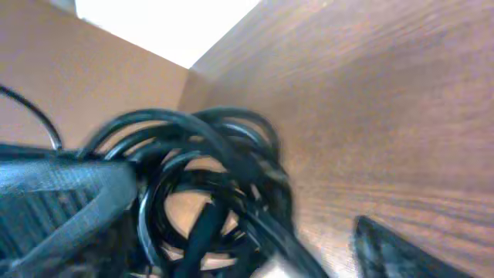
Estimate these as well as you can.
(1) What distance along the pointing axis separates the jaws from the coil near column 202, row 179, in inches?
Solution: About 1.2in along the axis.
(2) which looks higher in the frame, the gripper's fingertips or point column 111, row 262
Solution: The gripper's fingertips are higher in the frame.
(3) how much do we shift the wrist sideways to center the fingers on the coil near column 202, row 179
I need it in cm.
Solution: I'd say 2.0cm left.
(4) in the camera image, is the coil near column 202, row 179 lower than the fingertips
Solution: No.
